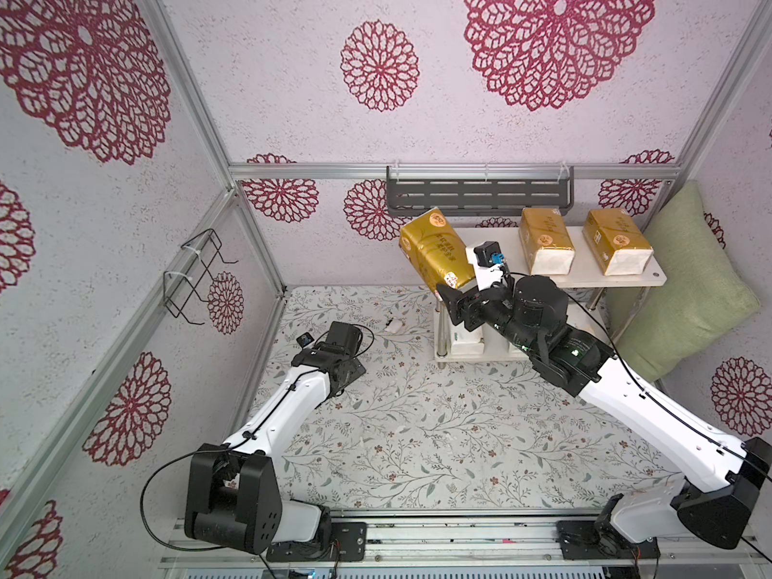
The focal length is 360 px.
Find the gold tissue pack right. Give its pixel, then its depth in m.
(619, 247), 0.722 m
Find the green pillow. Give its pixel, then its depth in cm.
(705, 293), 74.1 cm
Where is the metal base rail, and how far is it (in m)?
(505, 544), 0.766 m
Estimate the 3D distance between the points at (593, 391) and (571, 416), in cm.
51.3
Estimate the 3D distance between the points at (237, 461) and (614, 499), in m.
0.66
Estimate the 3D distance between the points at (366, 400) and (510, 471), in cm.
40.8
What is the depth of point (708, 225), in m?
0.87
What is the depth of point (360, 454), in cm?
87.8
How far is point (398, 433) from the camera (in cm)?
91.4
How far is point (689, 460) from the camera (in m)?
0.43
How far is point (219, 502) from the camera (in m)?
0.44
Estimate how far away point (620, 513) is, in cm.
63.0
